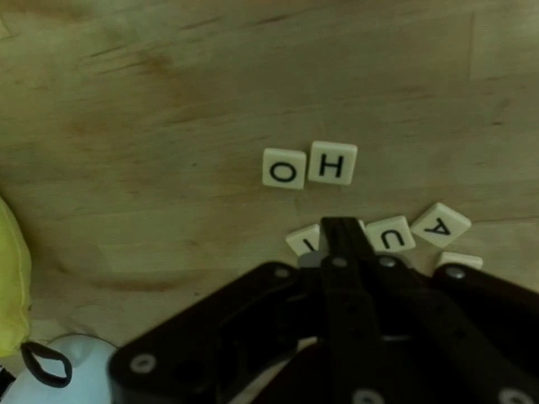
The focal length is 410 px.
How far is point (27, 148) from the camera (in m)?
0.205
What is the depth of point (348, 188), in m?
0.186
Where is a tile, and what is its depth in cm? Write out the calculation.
Pixel: (442, 223)
Edges: (425, 239), (456, 212)
Span in the image = √((456 − 425)² + (239 − 212)²) = 41 px
Physical span ≈ 1.9 cm
Depth = focal length × physical span ÷ span in the image = 410 × 1.9 ÷ 41 = 19.0 cm
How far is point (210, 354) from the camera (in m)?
0.090
